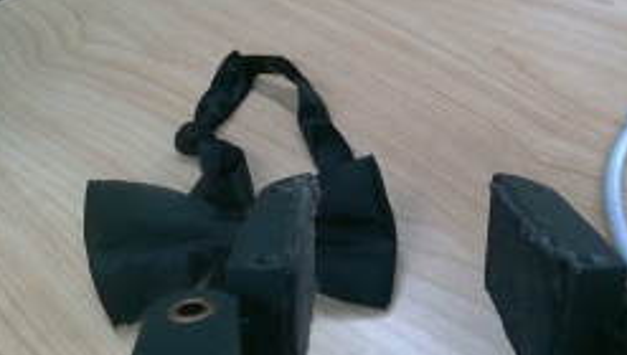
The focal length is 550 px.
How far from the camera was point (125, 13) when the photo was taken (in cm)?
31.7

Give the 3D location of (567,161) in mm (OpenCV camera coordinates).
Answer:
(91, -6, 192)

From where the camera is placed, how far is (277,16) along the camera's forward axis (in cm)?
28.8

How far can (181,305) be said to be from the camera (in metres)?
0.07

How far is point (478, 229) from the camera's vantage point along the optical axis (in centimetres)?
18.1

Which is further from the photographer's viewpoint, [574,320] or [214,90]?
[214,90]

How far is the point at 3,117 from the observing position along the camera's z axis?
0.27m

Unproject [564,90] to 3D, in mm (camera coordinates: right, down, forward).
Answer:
(101, -35, 215)

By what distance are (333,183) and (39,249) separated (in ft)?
0.39

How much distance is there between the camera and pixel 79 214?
0.728 ft

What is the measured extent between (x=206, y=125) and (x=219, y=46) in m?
0.07

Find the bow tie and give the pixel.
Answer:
[206, 221]

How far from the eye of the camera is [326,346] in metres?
0.17

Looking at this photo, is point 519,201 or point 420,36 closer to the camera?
point 519,201

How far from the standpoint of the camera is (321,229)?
174 millimetres

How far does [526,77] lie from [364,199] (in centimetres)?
10.1

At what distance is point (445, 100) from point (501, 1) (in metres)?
0.07
